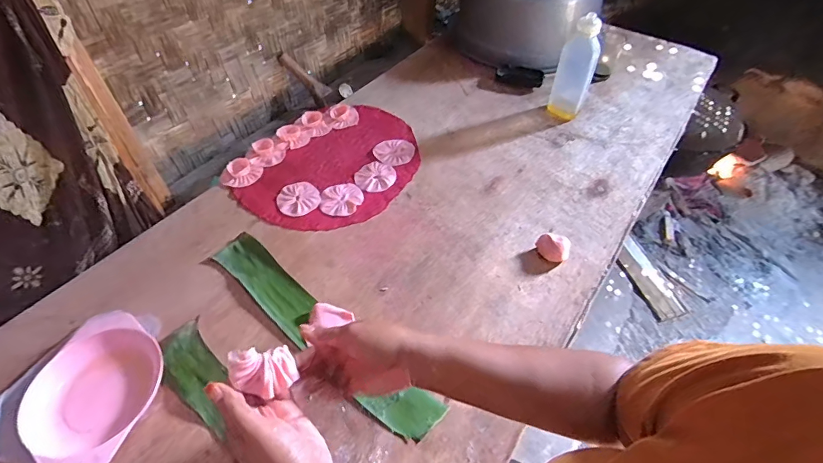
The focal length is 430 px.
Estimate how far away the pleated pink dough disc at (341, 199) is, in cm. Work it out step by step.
Opposite edges: (320, 199), (363, 199)
Actual span ≈ 7.8 cm
Span in the image = 363 - 320 = 43 px
Distance = focal length * actual span / span in the image = 430 * 7.8 / 43 = 78.0 cm
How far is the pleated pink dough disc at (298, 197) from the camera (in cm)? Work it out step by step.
Opposite edges: (275, 199), (320, 199)
Actual span ≈ 8.1 cm
Span in the image = 320 - 275 = 45 px
Distance = focal length * actual span / span in the image = 430 * 8.1 / 45 = 77.4 cm
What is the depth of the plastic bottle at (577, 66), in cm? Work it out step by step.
Opposite edges: (594, 12), (559, 119)
Actual span ≈ 22.9 cm
Span in the image = sqrt((594 - 559)^2 + (119 - 12)^2) = 113 px
Distance = focal length * actual span / span in the image = 430 * 22.9 / 113 = 87.1 cm
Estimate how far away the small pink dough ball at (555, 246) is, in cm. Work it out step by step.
Opposite edges: (535, 245), (571, 245)
Actual span ≈ 5.8 cm
Span in the image = 571 - 535 = 36 px
Distance = focal length * actual span / span in the image = 430 * 5.8 / 36 = 69.3 cm
